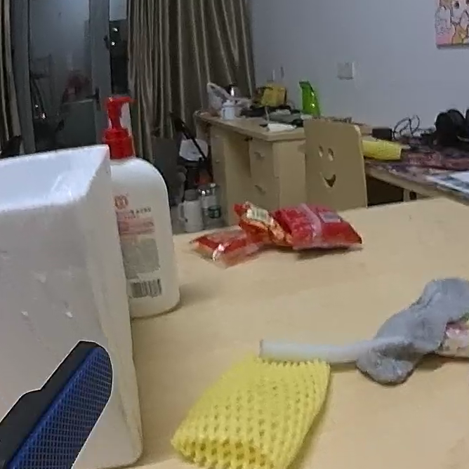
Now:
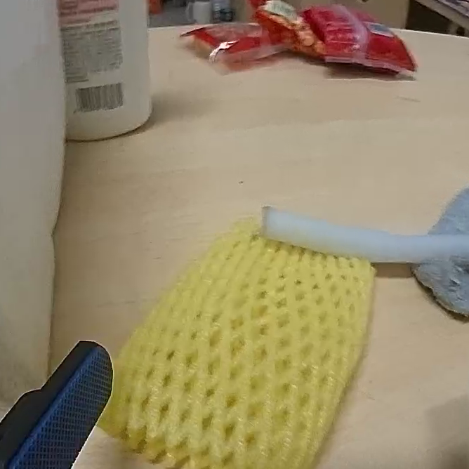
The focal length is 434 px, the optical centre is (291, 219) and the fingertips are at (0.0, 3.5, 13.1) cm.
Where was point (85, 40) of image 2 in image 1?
[134, 251]
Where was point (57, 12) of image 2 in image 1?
[118, 233]
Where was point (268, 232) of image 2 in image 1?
[263, 354]
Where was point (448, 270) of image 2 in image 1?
[371, 356]
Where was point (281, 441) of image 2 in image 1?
[271, 452]
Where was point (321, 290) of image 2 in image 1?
[297, 380]
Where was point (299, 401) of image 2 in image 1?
[282, 433]
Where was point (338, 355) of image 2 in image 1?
[305, 410]
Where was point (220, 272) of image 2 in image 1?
[236, 378]
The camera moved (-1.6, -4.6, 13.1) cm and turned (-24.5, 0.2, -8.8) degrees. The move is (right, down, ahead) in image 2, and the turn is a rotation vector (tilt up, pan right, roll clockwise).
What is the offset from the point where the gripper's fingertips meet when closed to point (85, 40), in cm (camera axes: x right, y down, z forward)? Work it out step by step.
Same point in image 1: (134, 251)
Lens distortion: too large to triangulate
Depth ≈ 20.0 cm
Right of the camera ≈ -11.1 cm
Down from the camera ≈ -9.7 cm
Offset = (right, down, depth) − fingertips = (-11.1, -9.7, 20.0) − (0.0, 3.5, 13.1) = (-11.1, -13.2, 6.9) cm
Between the fingers? no
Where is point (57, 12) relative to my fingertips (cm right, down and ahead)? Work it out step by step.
Same point in image 1: (118, 233)
Lens distortion: too large to triangulate
Depth ≈ 18.3 cm
Right of the camera ≈ -12.1 cm
Down from the camera ≈ -10.8 cm
Offset = (right, down, depth) − fingertips = (-12.1, -10.8, 18.3) − (0.0, 3.5, 13.1) = (-12.1, -14.3, 5.2) cm
Between the fingers? no
